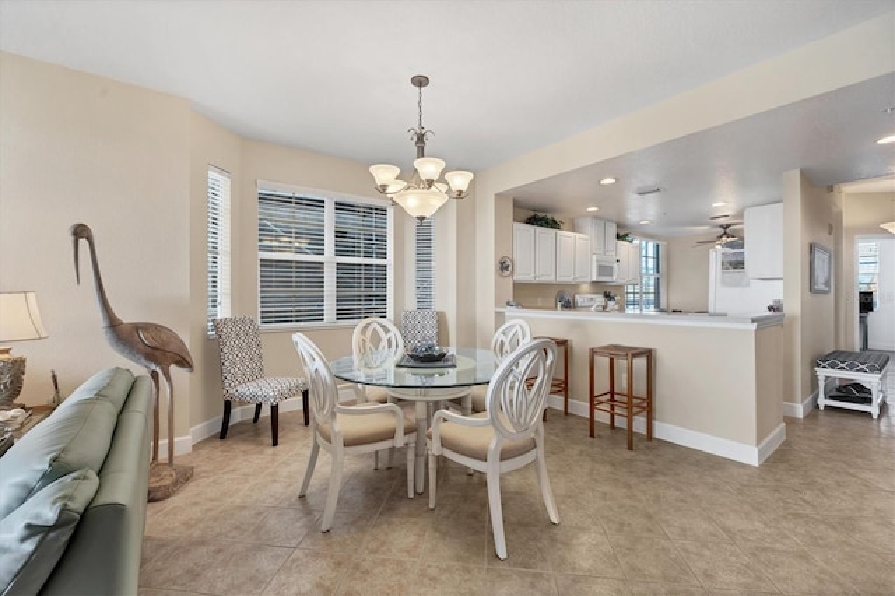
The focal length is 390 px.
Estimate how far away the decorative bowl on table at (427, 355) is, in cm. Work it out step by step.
Edges: (406, 354), (447, 353)
Real size ≈ 28.3 cm
Size in pixels = sqrt((447 - 406)^2 + (354 - 353)^2) = 41 px
Distance = focal length * real size / size in pixels = 390 * 28.3 / 41 = 269.2 cm
